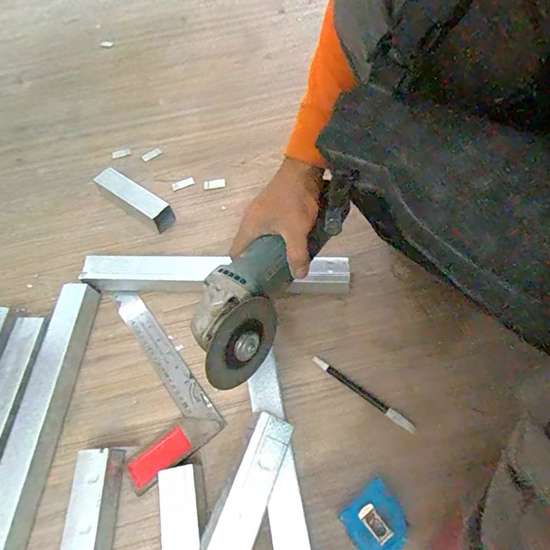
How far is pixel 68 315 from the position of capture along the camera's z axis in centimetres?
53.1

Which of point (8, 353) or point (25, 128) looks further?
point (25, 128)

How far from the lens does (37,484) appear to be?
45.8cm

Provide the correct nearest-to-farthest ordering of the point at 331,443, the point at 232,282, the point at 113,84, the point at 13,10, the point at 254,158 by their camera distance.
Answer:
the point at 232,282
the point at 331,443
the point at 254,158
the point at 113,84
the point at 13,10

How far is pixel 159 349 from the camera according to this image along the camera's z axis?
536 millimetres

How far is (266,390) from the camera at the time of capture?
461 mm

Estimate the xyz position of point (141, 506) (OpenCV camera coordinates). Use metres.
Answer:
(-0.152, 0.263, 0.448)

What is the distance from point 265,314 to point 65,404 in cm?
30.5

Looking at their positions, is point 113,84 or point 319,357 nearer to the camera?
point 319,357

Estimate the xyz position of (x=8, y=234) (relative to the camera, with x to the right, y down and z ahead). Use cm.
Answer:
(-43.7, -6.6, 64.9)

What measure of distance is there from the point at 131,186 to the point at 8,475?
1.365 ft

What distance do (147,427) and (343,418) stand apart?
24.1 cm

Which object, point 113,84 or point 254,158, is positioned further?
point 113,84

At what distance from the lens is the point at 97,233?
0.644 m

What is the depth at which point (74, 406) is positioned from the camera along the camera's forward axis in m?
0.503

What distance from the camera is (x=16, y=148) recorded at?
2.400ft

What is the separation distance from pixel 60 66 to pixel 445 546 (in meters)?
1.130

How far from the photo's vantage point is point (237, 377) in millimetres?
377

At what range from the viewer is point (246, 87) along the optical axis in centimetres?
76.7

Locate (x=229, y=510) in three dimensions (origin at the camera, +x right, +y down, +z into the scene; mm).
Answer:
(-43, 220, 369)

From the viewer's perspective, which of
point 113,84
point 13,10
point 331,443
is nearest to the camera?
point 331,443

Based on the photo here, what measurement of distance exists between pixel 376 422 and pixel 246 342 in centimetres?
21.0

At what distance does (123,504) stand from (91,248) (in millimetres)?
374
